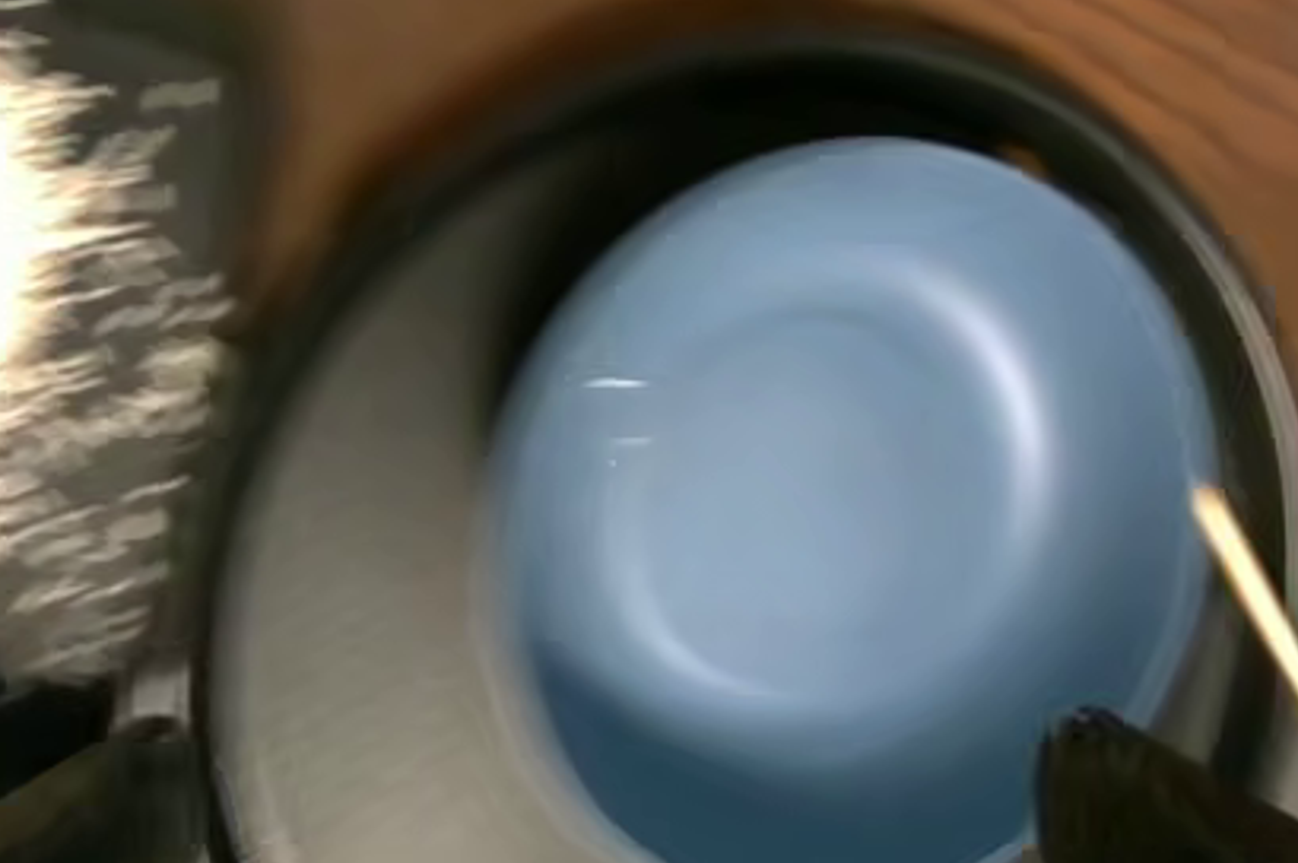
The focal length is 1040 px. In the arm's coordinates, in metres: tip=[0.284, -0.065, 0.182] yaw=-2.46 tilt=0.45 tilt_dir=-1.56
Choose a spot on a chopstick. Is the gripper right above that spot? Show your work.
Chopstick: pixel (1267, 601)
Going straight down, the gripper lands at: (418, 450)
Error right in the image ~ 0.280 m
Error up in the image ~ -0.058 m
Image right, in the arm's axes = (cos(yaw), sin(yaw)) = (cos(-2.46), sin(-2.46)) = (-0.777, -0.630)
Image up, in the arm's axes = (-sin(yaw), cos(yaw)) = (0.630, -0.777)
Move = error right * image right + error up * image up = 0.280 * (-0.777, -0.630) + (-0.058) * (0.630, -0.777) = (-0.254, -0.131) m
New position = tip + move = (0.284, -0.065) + (-0.254, -0.131) = (0.030, -0.196) m
Length of the move = sqrt((-0.254)**2 + (-0.131)**2) = 0.286 m
Lined up (within 0.02 m)? 0.286 >= 0.02, so no
